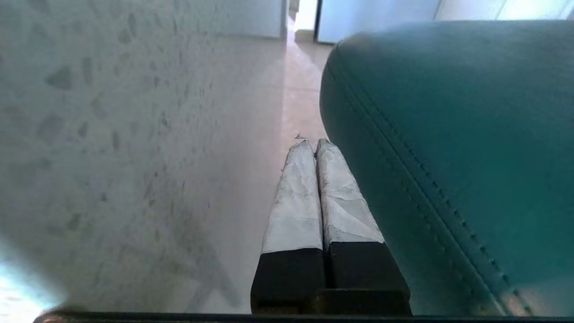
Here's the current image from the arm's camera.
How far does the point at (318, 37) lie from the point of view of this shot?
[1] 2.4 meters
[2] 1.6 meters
2
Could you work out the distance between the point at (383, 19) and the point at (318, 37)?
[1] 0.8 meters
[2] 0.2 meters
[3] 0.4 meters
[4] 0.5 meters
3
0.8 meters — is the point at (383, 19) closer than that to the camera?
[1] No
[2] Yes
1
